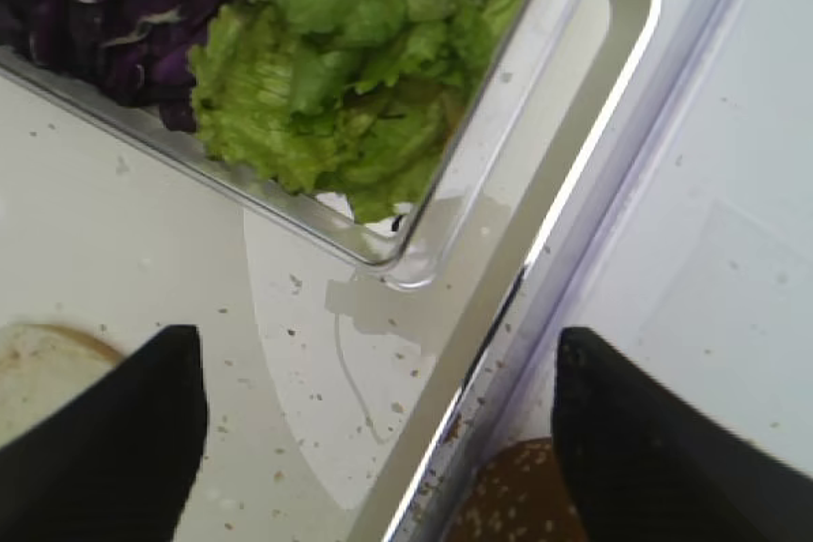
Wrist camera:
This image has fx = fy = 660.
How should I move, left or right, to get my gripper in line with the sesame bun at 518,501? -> right
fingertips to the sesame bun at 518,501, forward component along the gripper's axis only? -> 37 millimeters
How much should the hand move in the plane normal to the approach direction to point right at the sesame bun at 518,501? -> right: 37 millimeters and down: 67 millimeters
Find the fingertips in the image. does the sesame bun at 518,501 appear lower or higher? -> lower
